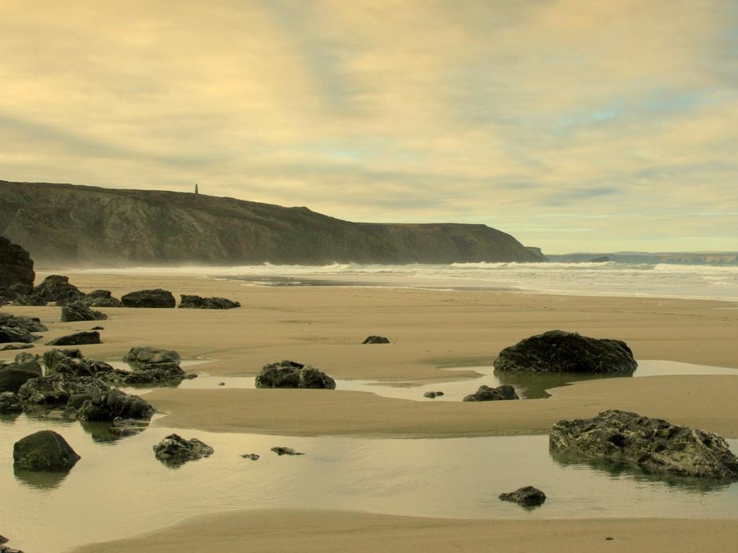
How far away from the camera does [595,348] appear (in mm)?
10577

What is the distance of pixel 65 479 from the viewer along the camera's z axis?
17.7ft

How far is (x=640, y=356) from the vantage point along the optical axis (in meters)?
12.1

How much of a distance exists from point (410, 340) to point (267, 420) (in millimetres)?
7169

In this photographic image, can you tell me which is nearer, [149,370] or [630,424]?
[630,424]

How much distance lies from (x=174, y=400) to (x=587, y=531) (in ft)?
17.2

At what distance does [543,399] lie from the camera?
26.7 feet

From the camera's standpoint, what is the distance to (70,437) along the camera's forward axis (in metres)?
6.78

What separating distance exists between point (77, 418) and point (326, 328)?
9.29m

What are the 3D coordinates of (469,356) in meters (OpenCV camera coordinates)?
(1.54, 1.23, 11.96)

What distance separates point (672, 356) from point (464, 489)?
7.96m

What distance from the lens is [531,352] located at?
10.7 meters

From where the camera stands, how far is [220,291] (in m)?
33.4

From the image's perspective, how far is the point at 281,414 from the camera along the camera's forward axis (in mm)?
7523

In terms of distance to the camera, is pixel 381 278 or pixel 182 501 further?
pixel 381 278

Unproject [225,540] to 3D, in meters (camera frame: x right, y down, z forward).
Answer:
(-0.74, 1.38, 4.12)

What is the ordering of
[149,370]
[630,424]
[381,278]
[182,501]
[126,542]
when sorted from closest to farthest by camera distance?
[126,542]
[182,501]
[630,424]
[149,370]
[381,278]

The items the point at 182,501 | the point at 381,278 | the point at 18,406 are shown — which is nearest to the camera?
the point at 182,501

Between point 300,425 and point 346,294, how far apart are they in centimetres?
2356

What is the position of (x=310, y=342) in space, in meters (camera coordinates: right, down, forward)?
(-1.03, 1.18, 13.99)

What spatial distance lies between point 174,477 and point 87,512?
0.83m

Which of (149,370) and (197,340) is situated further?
(197,340)

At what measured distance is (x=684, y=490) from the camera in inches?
197
